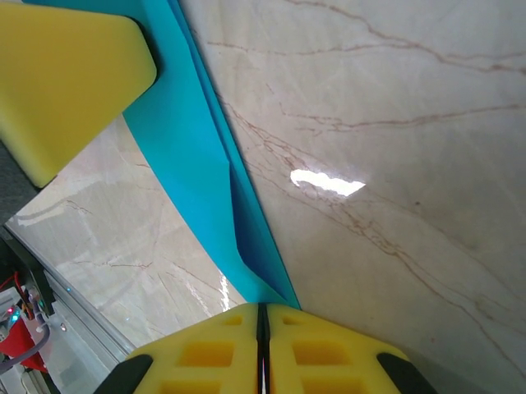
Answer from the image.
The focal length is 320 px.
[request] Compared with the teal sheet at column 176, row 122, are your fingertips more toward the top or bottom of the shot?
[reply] Bottom
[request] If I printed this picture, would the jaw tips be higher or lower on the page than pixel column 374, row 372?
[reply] Higher
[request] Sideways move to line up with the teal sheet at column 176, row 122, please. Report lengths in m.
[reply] 0.024 m left
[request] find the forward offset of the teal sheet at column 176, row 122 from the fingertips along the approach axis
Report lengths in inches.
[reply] About 0.7 in
